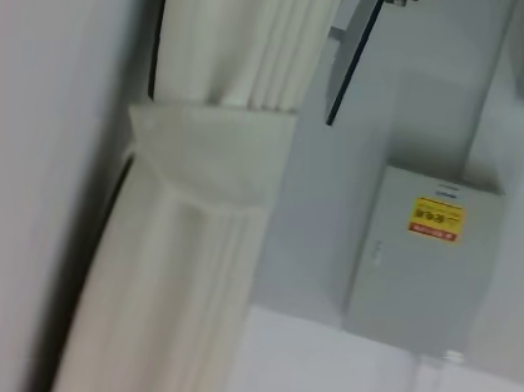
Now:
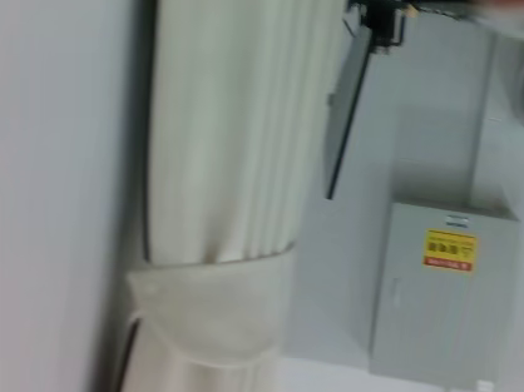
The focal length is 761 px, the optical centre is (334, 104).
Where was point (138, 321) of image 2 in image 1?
[133, 155]
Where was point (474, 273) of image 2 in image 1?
[457, 244]
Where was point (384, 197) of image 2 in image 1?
[378, 160]
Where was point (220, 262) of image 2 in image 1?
[223, 105]
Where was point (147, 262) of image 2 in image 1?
[150, 97]
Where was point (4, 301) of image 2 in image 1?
[9, 65]
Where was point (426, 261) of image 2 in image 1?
[412, 227]
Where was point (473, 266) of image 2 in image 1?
[457, 237]
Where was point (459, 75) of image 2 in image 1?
[468, 47]
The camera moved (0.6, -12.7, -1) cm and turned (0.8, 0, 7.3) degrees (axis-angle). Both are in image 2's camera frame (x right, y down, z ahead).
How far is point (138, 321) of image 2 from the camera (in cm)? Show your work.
Same point in image 1: (133, 155)
Lens distortion: small
With the camera's turn undone = (133, 155) rotated by (-0.8, 0, -7.3) degrees = (142, 191)
Disparity in y = 191 - 321 = -130 px
Pixels from centre = 191 - 104 = 87 px
Depth = (focal length * move down - pixels from centre * move ahead) / disparity = (761 * (-12.7) - 87 * (-1)) / (-130) = (-9664.7 - (-87)) / (-130) = -9577.7 / (-130) = 73.7 cm
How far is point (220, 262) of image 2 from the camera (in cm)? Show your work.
Same point in image 1: (223, 105)
Lens distortion: small
With the camera's turn undone = (223, 105) rotated by (-0.8, 0, -7.3) degrees = (225, 130)
Disparity in y = 130 - 262 = -132 px
Pixels from centre = 130 - 104 = 26 px
Depth = (focal length * move down - pixels from centre * move ahead) / disparity = (761 * (-12.7) - 26 * (-1)) / (-132) = (-9664.7 - (-26)) / (-132) = -9638.7 / (-132) = 73.0 cm
